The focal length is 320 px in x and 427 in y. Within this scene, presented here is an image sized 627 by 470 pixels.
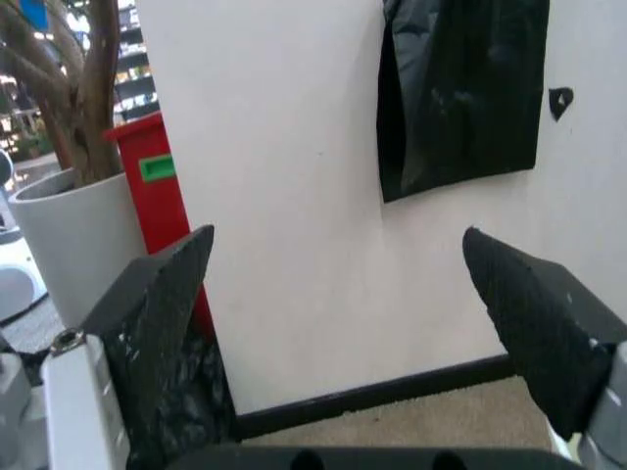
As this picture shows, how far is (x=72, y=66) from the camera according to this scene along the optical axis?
0.86 meters

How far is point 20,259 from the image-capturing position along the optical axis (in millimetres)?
1432

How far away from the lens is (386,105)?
545 mm

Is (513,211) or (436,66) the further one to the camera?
(513,211)

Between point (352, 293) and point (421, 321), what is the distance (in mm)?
177

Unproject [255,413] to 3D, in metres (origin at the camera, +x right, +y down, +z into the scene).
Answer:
(-0.137, 0.325, 0.772)

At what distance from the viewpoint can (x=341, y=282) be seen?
2.245 feet

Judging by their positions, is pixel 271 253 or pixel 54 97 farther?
pixel 54 97

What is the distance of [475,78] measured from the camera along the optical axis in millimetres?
548

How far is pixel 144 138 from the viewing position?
0.71 m

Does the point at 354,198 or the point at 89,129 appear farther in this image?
the point at 89,129

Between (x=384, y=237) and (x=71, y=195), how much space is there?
2.401 feet

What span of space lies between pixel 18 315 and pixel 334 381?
5.038ft

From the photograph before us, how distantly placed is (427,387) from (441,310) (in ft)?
0.53

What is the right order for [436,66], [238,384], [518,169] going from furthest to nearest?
1. [238,384]
2. [518,169]
3. [436,66]

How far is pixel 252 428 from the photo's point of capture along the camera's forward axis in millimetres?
775

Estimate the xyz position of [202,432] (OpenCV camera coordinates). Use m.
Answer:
(-0.228, 0.307, 0.658)

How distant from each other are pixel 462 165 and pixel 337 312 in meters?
0.34

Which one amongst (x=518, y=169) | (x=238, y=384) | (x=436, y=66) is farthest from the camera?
(x=238, y=384)

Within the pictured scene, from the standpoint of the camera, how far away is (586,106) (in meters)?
0.61

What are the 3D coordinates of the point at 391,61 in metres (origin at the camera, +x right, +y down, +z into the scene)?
(0.131, -0.214, 0.514)

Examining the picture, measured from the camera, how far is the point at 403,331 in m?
0.73

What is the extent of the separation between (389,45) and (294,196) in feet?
0.85
